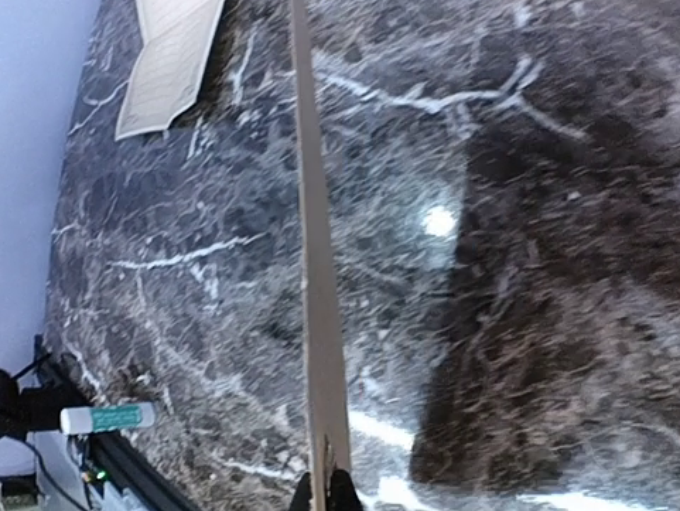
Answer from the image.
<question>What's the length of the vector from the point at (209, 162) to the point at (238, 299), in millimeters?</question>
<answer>122 mm.</answer>
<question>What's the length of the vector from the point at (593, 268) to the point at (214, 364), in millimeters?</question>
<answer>282 mm.</answer>
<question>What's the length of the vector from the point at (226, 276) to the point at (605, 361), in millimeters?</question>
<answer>268 mm.</answer>
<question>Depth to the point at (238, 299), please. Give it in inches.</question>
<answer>13.7 in.</answer>
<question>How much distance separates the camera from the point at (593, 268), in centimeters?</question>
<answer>19.4 cm.</answer>
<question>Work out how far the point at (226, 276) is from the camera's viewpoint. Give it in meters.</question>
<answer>0.361 m.</answer>
